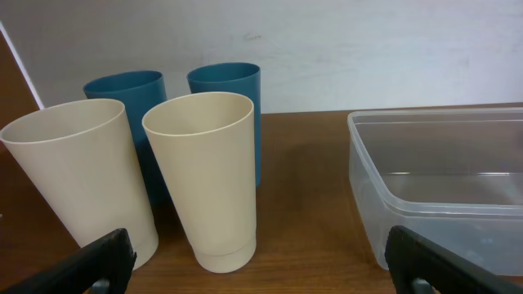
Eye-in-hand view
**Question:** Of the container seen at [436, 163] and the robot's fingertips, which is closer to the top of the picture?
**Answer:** the container seen at [436, 163]

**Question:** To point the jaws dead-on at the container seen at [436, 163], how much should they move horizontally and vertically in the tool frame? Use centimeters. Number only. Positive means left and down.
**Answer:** -25.1, 11.5

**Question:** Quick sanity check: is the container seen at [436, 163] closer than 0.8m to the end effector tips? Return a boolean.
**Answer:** true

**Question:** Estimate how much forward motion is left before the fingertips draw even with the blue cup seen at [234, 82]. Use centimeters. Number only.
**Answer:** 21.6

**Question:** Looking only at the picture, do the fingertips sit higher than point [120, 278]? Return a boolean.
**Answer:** true

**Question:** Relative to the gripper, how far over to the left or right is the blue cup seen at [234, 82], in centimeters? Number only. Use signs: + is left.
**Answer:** 2.9

